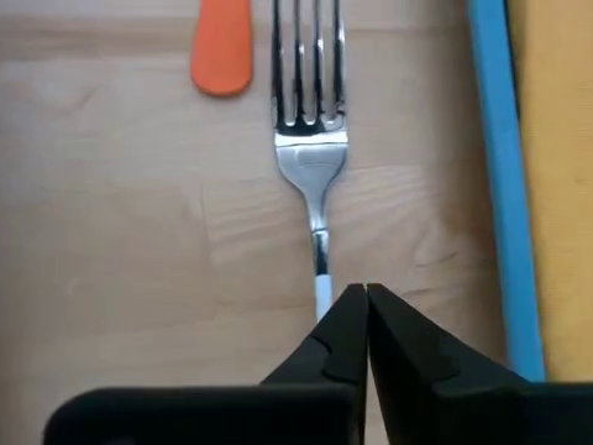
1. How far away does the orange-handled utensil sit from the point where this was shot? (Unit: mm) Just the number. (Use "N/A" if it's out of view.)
147
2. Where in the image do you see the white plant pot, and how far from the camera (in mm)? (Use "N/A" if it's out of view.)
N/A
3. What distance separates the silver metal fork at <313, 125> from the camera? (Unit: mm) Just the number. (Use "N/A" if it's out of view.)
147
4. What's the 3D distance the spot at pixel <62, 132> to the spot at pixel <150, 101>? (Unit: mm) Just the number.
33
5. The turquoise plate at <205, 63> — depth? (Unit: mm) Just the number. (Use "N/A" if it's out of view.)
N/A
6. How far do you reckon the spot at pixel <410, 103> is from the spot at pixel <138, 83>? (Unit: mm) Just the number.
99
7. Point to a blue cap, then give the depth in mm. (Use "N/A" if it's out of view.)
N/A
